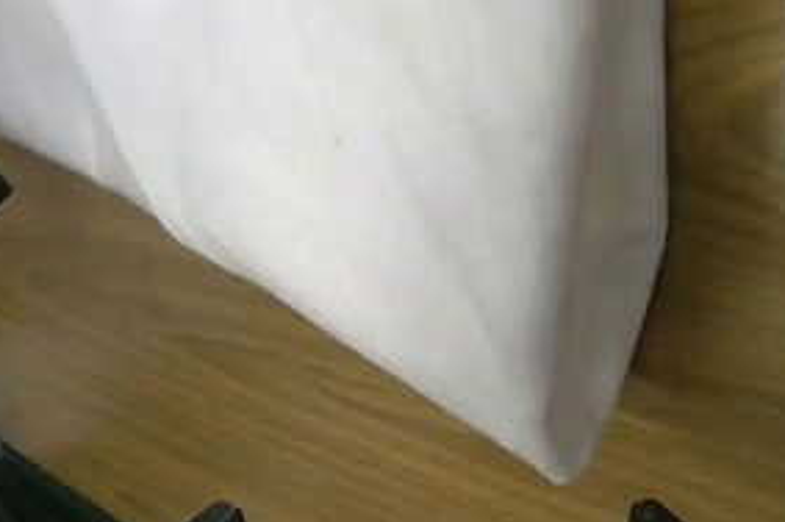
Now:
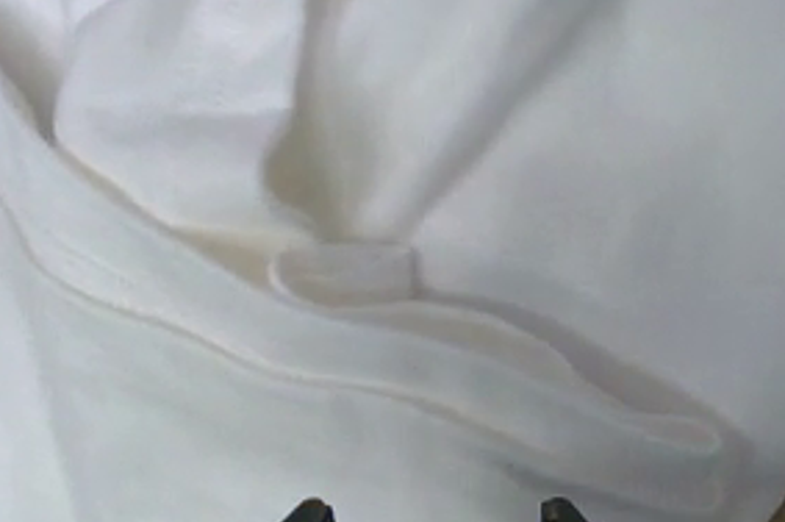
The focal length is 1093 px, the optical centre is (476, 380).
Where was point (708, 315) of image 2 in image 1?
out of view
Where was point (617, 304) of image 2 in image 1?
out of view
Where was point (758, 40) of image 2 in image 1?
out of view
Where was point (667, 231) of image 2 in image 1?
out of view
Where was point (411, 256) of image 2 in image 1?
out of view
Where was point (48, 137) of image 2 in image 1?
out of view
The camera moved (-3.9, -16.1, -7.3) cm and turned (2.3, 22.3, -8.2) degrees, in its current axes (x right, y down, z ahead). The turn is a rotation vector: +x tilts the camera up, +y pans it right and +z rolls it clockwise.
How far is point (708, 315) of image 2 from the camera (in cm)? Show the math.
Same point in image 1: out of view, so can't triangulate
Estimated depth: about 16.2 cm
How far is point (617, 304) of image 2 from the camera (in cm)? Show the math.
Same point in image 1: out of view, so can't triangulate
Estimated depth: about 16.9 cm
